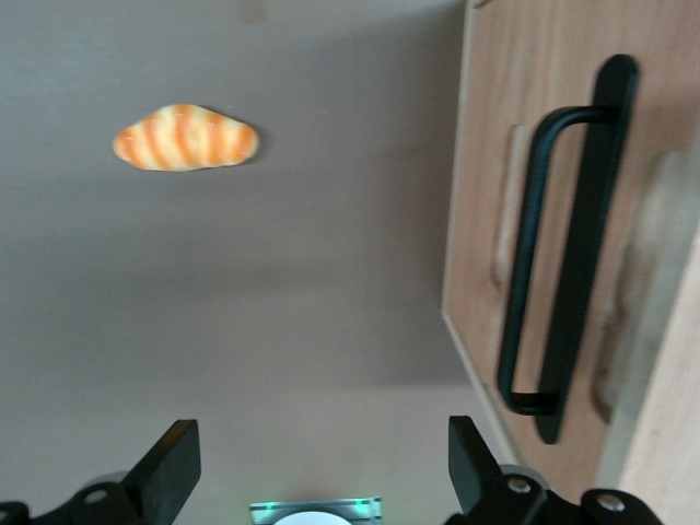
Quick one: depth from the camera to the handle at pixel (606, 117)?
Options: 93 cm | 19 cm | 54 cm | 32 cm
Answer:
19 cm
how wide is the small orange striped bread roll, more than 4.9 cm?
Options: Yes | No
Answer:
Yes
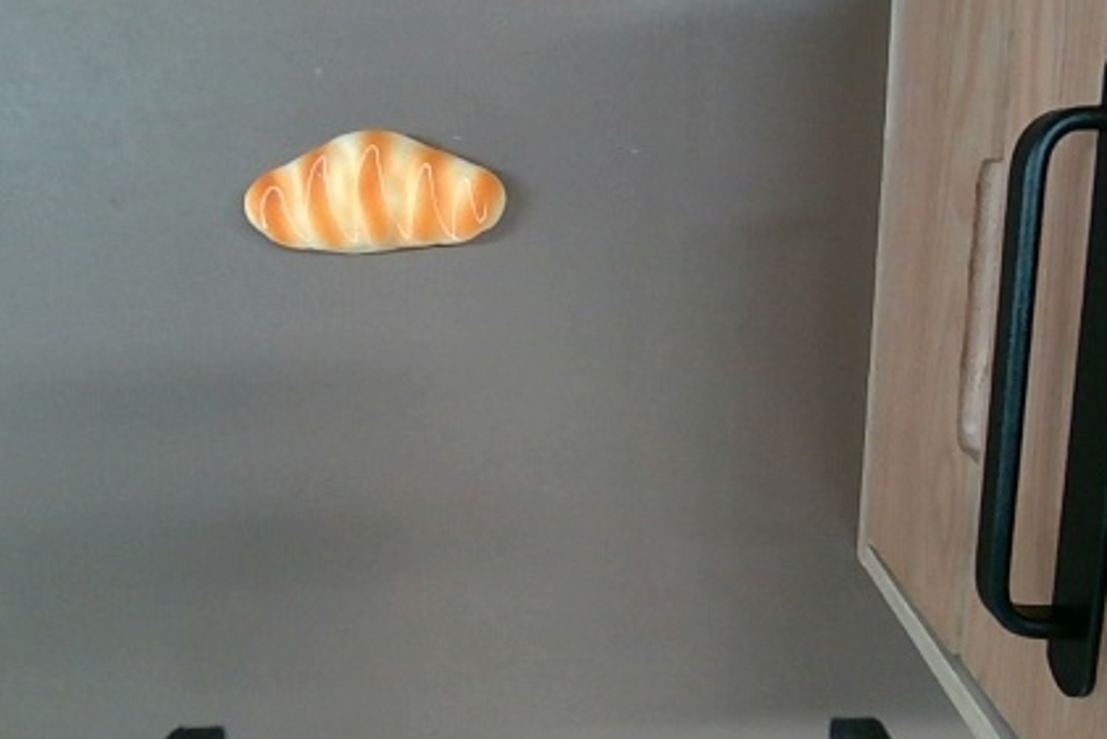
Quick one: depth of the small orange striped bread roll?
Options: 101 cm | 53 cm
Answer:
53 cm
